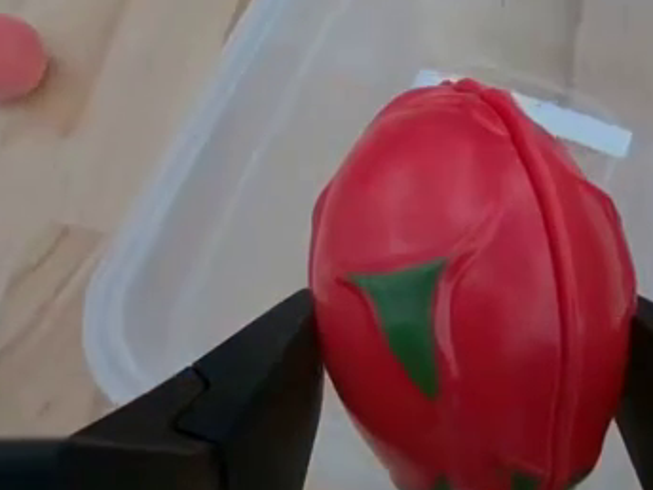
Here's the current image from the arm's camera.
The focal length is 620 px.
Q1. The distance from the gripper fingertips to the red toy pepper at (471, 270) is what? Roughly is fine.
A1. 3 centimetres.

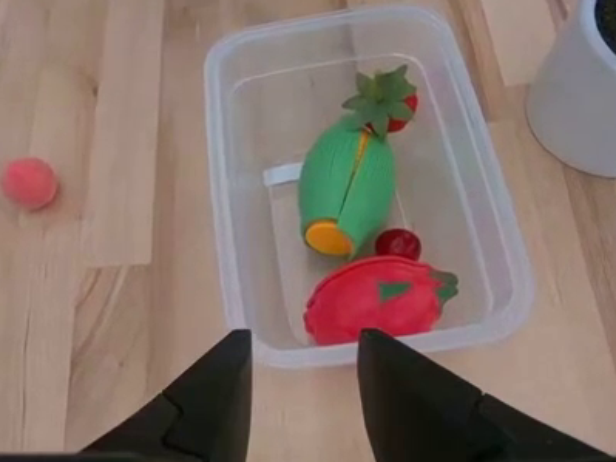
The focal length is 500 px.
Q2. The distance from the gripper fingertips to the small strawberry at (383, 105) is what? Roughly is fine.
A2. 19 centimetres.

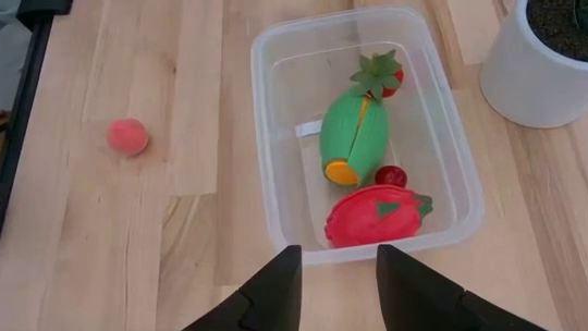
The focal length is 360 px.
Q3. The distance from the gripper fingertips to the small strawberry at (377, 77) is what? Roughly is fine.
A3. 19 centimetres.

